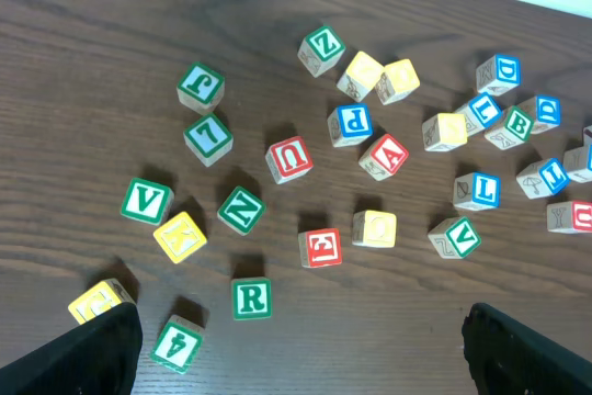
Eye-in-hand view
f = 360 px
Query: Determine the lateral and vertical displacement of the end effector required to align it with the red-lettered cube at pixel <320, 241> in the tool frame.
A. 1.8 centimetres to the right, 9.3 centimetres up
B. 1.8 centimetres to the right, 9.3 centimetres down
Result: B
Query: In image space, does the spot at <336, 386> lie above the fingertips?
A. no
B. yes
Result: A
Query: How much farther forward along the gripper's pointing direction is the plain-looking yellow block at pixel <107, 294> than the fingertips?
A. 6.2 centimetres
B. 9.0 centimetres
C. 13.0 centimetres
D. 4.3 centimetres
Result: C
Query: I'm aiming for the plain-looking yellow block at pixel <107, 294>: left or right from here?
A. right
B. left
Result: B
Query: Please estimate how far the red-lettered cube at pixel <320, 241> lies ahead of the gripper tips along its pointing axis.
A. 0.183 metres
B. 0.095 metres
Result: A
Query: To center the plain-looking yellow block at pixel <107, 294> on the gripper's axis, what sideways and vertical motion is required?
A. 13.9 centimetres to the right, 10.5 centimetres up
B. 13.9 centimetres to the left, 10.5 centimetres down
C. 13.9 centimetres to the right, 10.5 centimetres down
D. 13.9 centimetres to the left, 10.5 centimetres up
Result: B
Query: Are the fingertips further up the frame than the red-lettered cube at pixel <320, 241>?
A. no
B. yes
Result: A
